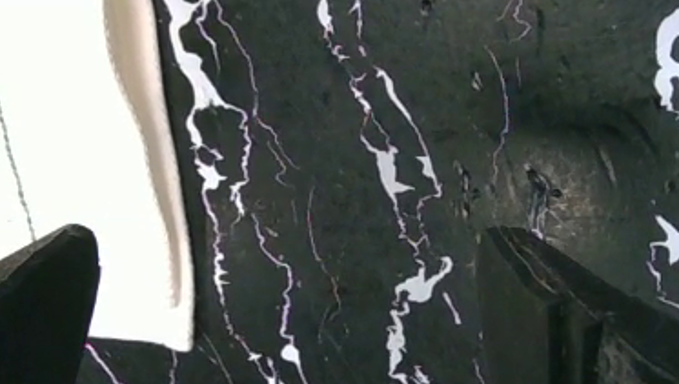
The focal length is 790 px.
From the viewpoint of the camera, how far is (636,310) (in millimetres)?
103

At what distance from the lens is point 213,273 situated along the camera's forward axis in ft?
0.938

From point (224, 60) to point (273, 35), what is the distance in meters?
0.021

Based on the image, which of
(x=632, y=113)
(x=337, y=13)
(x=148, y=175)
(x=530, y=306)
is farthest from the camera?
(x=148, y=175)

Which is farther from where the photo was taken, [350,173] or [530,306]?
[350,173]

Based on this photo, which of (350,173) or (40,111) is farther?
(40,111)

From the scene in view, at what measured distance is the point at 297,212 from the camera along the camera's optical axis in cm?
26.6

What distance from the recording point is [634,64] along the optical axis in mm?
214

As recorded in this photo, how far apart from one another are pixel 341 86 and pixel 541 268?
0.142m

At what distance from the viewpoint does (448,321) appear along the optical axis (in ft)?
0.845

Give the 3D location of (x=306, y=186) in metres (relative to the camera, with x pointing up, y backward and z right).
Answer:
(0.002, -0.262, -0.011)

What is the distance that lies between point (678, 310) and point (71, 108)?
204mm

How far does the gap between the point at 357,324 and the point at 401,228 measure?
0.130ft

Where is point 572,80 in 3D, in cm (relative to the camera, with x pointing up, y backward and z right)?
(3.1, -22.2, 6.5)

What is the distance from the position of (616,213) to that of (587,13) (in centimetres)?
5.8

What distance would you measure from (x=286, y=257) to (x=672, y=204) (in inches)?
4.87

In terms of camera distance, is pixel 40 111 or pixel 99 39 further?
pixel 40 111

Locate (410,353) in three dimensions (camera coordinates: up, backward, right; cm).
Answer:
(-5.4, -26.6, 2.3)

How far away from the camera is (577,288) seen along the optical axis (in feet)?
0.360

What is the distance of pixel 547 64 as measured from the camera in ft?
0.731

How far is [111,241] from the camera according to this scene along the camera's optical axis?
0.286 m

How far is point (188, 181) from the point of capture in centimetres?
27.8

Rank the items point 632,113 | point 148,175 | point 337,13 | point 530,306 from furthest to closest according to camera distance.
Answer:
point 148,175 > point 337,13 > point 632,113 > point 530,306
